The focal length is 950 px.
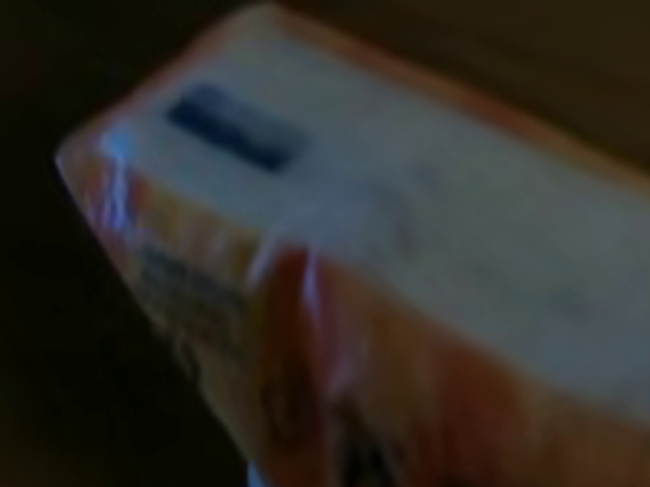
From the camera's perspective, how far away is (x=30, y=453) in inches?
8.07

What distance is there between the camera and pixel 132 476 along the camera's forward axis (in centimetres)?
21.3

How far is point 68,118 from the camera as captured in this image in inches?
8.67

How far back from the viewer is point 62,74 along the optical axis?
0.727 ft

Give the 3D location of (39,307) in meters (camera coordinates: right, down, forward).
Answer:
(-0.059, 0.013, 0.211)

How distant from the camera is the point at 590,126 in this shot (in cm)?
28.7

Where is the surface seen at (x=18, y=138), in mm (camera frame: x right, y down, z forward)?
(-66, -23, 215)

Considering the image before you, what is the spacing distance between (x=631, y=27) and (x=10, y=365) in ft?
0.709

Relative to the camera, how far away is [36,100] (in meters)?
0.218

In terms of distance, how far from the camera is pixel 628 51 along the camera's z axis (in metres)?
0.301

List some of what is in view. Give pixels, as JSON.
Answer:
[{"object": "orange-and-white packet", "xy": [415, 325]}]

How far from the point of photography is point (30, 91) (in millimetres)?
218
